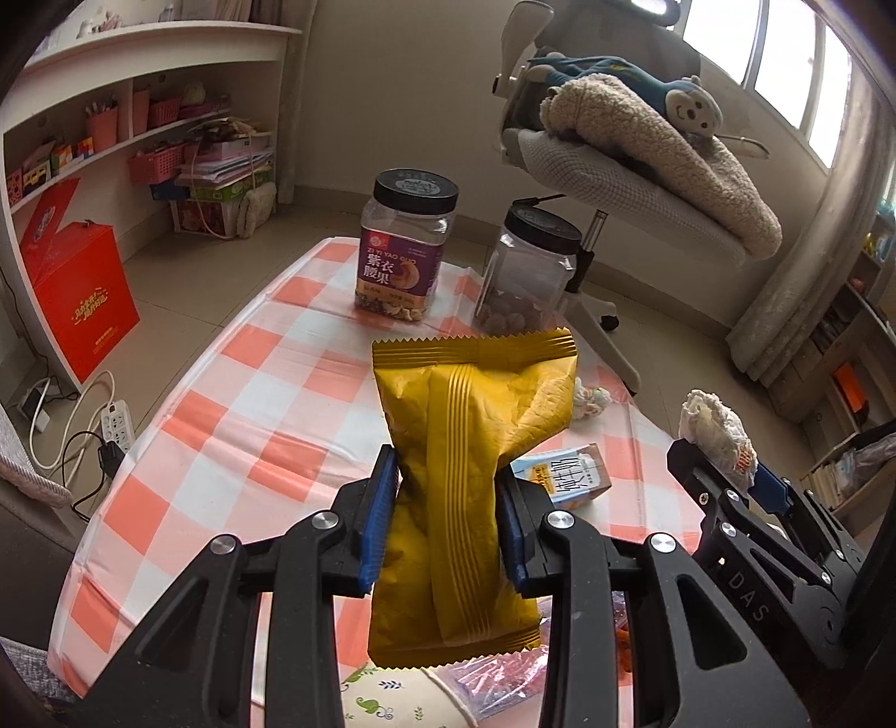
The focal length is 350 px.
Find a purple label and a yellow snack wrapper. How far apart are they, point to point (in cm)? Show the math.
Purple label: at (396, 269), depth ≈ 37.3 cm
Yellow snack wrapper: at (465, 405), depth ≈ 9.9 cm
Difference across the image ≈ 13.6 cm
Depth difference = 37.3 − 9.9 = 27.4 cm
Straight-line distance = √(difference across the image² + depth difference²) = √(13.6² + 27.4²) = 30.6 cm
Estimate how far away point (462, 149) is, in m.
0.994
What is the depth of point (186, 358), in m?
0.622
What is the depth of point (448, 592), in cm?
8.1
